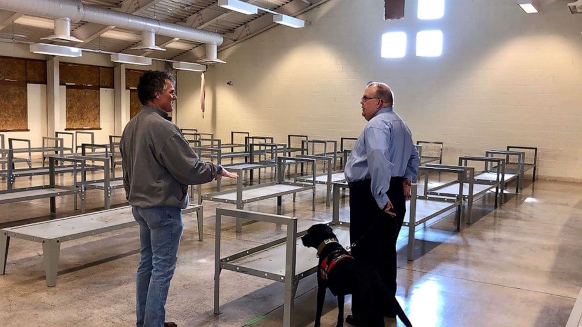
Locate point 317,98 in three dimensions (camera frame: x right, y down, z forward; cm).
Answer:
(69, -167, 1301)

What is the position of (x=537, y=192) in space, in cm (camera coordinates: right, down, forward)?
(418, 49, 856)

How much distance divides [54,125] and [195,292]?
10.5 meters

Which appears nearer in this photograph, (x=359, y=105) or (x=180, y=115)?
(x=359, y=105)

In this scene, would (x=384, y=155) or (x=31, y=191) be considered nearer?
(x=384, y=155)

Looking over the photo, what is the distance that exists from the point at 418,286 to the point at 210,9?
32.5ft

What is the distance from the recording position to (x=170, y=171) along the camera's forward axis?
95.7 inches

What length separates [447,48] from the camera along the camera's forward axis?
11.2 metres

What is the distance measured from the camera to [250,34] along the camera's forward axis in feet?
45.4

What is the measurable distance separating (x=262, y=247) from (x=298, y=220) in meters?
2.22

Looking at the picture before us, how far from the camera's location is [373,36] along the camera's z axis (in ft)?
39.7

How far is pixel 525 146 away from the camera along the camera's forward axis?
34.0 ft

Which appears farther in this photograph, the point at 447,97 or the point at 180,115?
the point at 180,115

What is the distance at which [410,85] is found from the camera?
11.7 metres

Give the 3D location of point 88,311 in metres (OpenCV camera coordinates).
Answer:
(-1.23, 0.90, 3.09)

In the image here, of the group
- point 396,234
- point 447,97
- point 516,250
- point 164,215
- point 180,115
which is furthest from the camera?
point 180,115

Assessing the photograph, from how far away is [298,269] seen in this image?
301 centimetres

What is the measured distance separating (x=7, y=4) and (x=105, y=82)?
6.26m

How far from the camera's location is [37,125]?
492 inches

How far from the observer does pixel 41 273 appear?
3789 millimetres

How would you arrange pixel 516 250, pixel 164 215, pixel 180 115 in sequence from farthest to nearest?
pixel 180 115 → pixel 516 250 → pixel 164 215

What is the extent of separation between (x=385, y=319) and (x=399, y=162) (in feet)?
3.13

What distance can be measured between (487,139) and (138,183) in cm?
976
